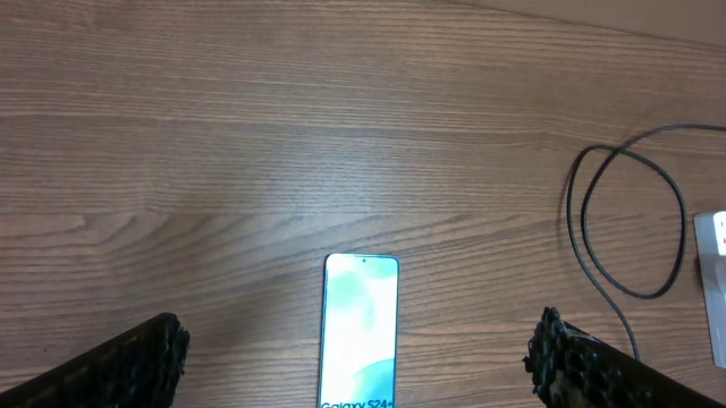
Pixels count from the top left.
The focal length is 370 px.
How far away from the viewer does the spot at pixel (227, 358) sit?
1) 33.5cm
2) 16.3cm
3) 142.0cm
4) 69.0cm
1
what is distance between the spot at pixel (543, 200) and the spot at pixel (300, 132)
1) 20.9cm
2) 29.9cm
2
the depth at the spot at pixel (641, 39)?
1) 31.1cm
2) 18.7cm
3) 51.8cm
3
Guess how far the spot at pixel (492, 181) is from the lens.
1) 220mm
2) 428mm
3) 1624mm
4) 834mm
2
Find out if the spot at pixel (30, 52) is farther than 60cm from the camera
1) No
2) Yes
1
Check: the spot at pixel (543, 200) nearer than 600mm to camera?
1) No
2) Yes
2
